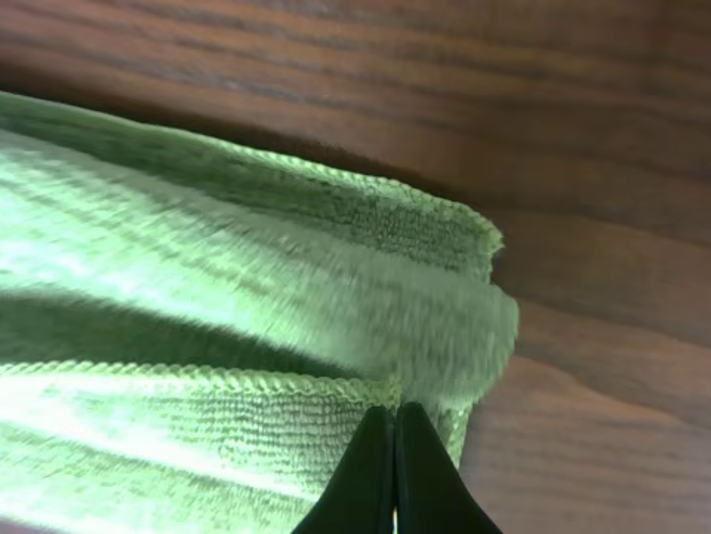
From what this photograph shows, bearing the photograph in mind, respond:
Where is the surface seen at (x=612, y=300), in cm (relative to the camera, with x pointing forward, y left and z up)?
(12.0, -6.7, -0.9)

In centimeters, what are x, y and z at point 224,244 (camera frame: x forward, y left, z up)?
(12.0, 3.2, 0.6)

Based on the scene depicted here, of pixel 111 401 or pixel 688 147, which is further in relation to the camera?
pixel 111 401

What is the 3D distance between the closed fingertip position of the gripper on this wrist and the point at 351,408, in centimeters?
2.9

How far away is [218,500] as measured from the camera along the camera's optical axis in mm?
140

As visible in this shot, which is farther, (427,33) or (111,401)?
(111,401)

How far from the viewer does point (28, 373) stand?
13.2 centimetres

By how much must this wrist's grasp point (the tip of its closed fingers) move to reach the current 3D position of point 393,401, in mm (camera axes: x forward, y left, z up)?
(26, -3, 1)

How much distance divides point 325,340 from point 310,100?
0.195 ft

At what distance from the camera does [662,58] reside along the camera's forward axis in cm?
10.8

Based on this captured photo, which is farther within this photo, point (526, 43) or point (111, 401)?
point (111, 401)

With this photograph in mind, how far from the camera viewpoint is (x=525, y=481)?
133mm

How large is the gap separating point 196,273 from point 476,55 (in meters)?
0.086

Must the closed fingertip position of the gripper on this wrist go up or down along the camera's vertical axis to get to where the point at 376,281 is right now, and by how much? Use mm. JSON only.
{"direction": "up", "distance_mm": 31}

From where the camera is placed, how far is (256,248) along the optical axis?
120mm

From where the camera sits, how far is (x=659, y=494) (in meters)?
0.130

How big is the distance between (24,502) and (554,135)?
0.179 m

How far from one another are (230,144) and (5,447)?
10.9cm

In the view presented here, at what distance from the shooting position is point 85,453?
142mm

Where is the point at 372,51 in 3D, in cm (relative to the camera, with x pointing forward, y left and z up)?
(11.4, -0.4, 5.1)

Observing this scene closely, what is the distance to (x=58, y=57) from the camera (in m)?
0.121

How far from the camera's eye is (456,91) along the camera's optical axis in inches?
4.49

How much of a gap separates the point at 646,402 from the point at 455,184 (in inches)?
3.11

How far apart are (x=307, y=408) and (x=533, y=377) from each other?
0.061 metres

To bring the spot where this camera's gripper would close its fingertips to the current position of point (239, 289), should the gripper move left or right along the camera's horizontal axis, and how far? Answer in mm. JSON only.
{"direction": "left", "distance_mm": 35}
